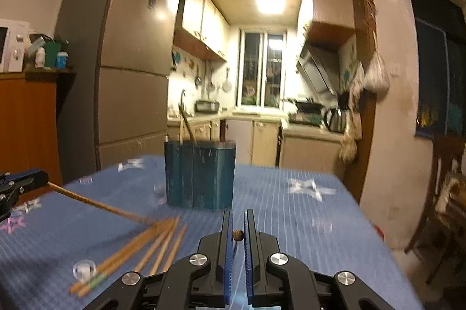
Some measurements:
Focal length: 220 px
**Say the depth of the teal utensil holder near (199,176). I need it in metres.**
About 0.43 m.

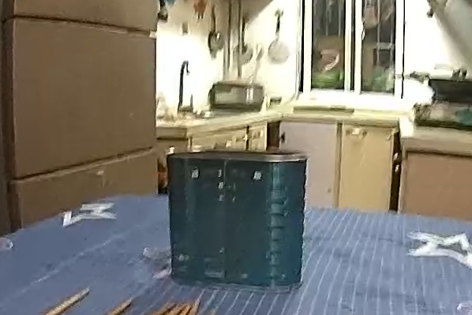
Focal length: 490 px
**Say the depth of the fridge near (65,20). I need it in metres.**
About 0.98 m.

